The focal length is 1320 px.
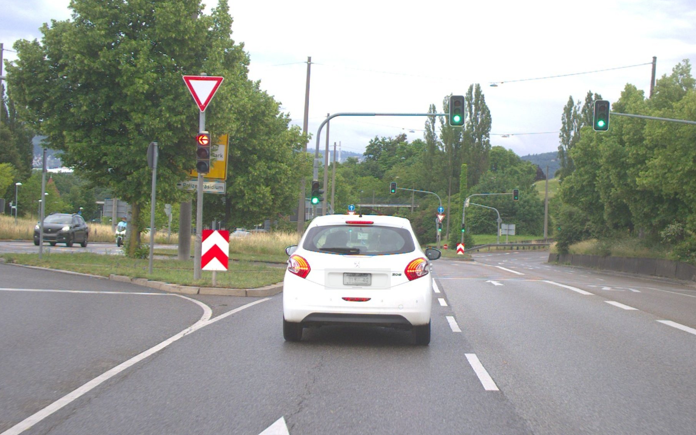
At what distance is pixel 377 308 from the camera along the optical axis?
13804mm

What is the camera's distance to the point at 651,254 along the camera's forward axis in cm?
6832

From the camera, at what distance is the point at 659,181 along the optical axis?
55403 mm

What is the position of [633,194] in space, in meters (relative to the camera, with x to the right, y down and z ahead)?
(14.05, -1.11, 65.00)

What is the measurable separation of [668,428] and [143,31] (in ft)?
106

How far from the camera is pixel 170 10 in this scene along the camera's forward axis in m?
37.3

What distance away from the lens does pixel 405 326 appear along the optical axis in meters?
13.9

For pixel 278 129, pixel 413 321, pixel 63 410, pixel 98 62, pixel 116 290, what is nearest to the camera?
pixel 63 410

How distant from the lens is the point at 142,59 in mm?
37574

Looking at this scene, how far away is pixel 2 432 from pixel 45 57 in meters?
30.6

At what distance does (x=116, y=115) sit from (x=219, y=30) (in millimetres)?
4184

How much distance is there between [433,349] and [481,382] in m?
2.44

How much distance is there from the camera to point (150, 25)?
1497 inches

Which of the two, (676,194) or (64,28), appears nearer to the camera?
(64,28)

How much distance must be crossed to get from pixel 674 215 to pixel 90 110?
3350cm

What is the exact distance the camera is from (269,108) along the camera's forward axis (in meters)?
55.0

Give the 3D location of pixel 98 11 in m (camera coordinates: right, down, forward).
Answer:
(-6.99, -5.74, 36.97)

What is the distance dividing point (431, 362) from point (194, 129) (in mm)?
29584

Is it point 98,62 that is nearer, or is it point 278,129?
point 98,62

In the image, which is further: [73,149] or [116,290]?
[73,149]

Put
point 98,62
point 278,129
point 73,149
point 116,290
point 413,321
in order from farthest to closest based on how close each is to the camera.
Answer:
point 278,129, point 73,149, point 98,62, point 116,290, point 413,321

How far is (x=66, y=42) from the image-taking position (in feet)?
127

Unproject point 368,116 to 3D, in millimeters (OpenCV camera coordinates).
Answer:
(706, -3496, 46078)
